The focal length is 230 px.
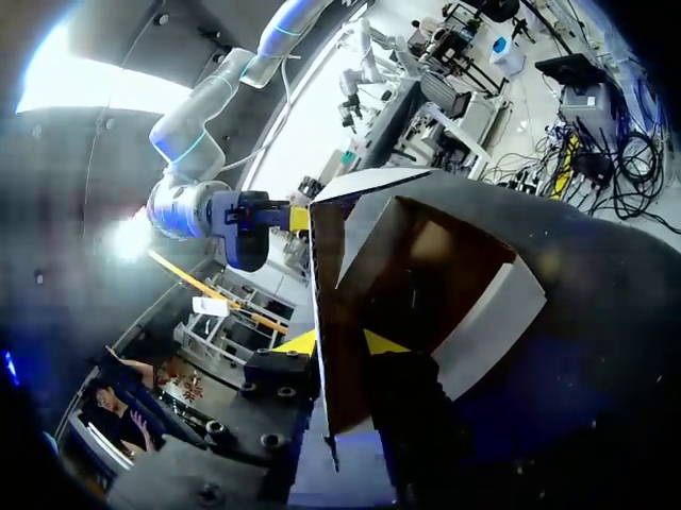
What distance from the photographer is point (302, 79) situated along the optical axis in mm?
3778

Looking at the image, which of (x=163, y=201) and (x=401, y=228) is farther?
(x=163, y=201)

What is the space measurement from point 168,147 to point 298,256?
15.540 ft

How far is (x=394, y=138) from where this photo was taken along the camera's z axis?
1200mm

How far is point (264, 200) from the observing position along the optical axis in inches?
9.95

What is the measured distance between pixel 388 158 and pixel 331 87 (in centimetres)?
412.6

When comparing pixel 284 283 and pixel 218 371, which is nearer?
pixel 218 371

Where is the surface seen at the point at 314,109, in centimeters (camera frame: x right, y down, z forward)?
(-61.2, -307.6, 423.6)

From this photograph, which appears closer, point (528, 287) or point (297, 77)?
point (528, 287)

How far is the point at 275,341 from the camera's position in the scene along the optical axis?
3.241 m

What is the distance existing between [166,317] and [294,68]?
18.614 feet

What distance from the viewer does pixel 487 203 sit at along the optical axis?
0.143 metres

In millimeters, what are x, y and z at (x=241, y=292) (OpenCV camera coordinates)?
(-1880, 800, 3831)

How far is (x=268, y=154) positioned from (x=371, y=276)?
5.168 m

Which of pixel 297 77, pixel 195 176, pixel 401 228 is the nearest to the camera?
pixel 401 228

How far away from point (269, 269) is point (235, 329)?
183.2cm

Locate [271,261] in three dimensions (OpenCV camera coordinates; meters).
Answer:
(-1.573, 0.273, 4.855)

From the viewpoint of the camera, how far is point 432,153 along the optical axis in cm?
197.8

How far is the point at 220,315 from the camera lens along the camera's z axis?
1075 mm

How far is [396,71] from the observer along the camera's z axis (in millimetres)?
1443

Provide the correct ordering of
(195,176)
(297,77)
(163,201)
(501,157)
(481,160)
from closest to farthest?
(163,201) → (195,176) → (501,157) → (481,160) → (297,77)

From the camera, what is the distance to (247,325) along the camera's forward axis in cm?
322.0

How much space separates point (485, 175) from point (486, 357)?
5.269 feet
